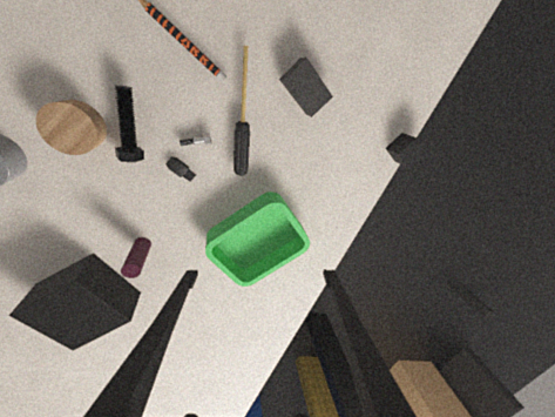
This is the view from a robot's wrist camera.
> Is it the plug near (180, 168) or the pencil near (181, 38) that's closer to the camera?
The pencil sits closer.
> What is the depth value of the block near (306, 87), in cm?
It's about 25.7 centimetres away.
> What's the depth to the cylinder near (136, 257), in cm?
29.3 centimetres from the camera.
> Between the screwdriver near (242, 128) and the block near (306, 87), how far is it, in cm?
8.2 centimetres or so.
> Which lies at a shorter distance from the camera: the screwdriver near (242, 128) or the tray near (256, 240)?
That's the screwdriver.
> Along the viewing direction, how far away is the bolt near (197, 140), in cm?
It's 27.2 centimetres away.
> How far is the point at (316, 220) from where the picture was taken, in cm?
Around 37.5 centimetres.
